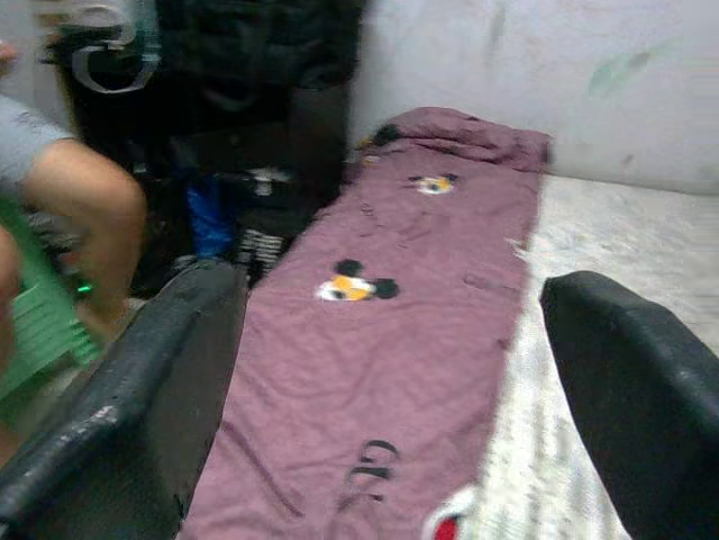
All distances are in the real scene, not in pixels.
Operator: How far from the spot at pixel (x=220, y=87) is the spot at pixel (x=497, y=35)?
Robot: approximately 709 millimetres
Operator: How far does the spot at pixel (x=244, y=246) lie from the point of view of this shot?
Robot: approximately 1191 millimetres
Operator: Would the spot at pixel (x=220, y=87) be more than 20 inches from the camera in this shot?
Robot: yes
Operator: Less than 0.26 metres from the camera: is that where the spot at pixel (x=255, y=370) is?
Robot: no
